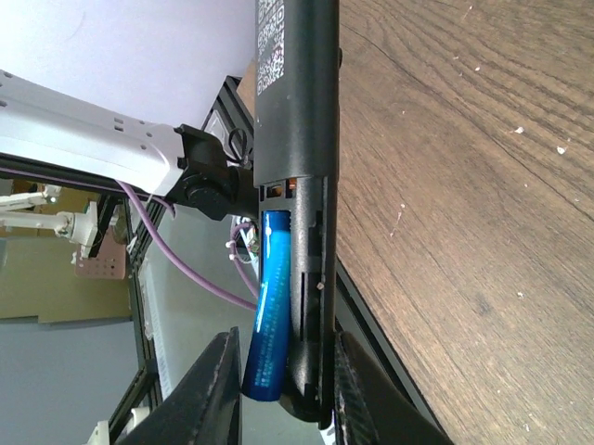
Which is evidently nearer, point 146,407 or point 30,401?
point 146,407

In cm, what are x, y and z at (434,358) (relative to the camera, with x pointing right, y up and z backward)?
(11.3, -11.0, -29.1)

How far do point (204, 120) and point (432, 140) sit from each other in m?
0.533

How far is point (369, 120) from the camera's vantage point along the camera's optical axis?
0.383 metres

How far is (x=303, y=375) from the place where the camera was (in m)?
0.091

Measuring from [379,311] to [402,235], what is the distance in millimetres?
75

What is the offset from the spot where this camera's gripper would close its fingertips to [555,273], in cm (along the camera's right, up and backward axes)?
(17.0, 0.1, -14.1)

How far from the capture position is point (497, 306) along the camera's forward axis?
261mm

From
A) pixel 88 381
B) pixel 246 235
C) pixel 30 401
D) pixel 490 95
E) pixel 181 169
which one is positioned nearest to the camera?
pixel 490 95

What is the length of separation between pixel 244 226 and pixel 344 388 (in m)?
0.469

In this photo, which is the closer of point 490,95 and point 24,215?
point 490,95

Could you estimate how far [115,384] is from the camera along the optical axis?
10.149ft

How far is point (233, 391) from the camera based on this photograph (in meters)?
0.081

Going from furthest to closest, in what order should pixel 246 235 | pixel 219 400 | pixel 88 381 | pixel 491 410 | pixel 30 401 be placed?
pixel 88 381, pixel 30 401, pixel 246 235, pixel 491 410, pixel 219 400

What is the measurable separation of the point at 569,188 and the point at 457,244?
8.4cm

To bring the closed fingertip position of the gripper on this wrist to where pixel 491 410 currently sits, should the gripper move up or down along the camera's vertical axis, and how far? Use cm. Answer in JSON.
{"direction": "down", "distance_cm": 9.9}

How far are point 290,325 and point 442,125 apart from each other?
0.919ft

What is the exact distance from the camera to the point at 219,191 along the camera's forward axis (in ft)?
1.319

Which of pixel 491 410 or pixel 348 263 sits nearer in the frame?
pixel 491 410

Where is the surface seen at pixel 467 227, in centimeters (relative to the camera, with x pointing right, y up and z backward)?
(13.7, -0.4, -28.6)

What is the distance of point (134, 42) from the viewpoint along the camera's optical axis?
22.90 inches

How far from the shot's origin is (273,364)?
0.091 metres

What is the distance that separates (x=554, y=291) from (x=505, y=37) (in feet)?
0.650

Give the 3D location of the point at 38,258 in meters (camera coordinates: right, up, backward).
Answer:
(-2.384, -0.333, -3.328)

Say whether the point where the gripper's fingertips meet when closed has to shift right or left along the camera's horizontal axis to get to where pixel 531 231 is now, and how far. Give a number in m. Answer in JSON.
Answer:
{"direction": "right", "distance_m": 0.163}

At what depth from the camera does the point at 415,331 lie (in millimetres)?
309

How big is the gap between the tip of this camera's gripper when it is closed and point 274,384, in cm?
1.1
